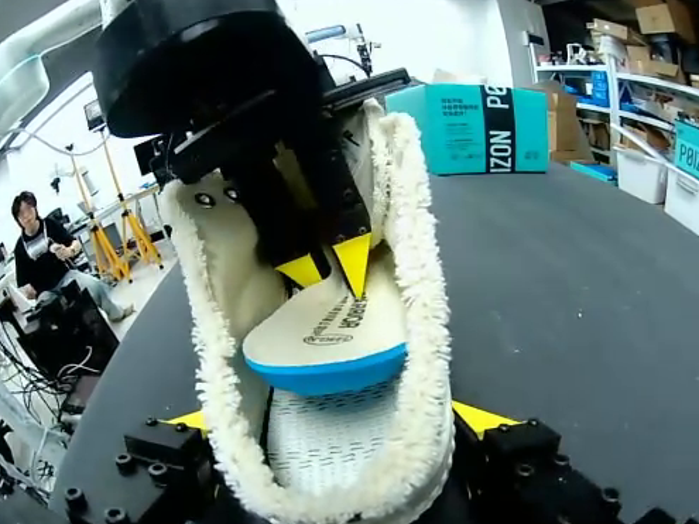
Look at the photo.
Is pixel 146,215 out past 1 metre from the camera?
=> Yes.
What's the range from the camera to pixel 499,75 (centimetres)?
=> Around 296.4 centimetres.
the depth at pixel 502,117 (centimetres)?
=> Around 38.9 centimetres.
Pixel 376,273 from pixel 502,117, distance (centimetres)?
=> Around 40.9 centimetres.
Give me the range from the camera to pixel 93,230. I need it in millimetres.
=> Around 2245 millimetres.
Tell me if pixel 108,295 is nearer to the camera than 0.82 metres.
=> No.
